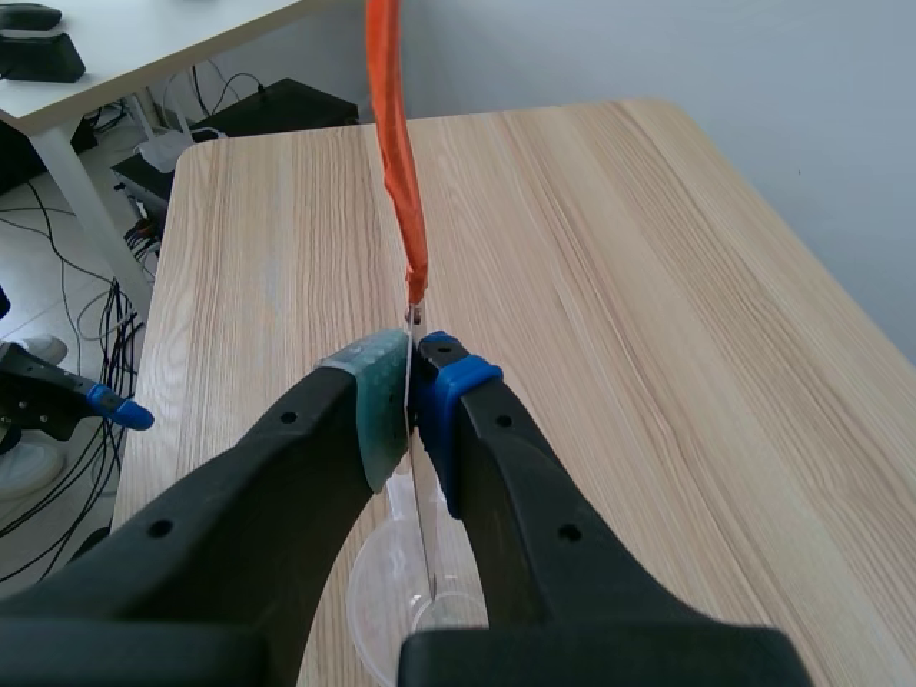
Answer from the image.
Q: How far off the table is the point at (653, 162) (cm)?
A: 0.0cm
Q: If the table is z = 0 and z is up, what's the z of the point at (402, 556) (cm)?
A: 7.7cm
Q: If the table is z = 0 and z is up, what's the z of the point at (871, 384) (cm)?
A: 0.0cm
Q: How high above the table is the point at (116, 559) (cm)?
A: 29.2cm
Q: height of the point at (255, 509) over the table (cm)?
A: 28.1cm
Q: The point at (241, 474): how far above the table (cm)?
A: 28.4cm
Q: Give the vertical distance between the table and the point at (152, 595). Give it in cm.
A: 29.4cm
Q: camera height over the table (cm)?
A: 35.4cm
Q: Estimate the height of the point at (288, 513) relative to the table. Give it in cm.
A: 27.3cm
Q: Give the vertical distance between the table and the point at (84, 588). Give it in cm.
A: 29.5cm
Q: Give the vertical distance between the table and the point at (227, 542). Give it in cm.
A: 28.5cm
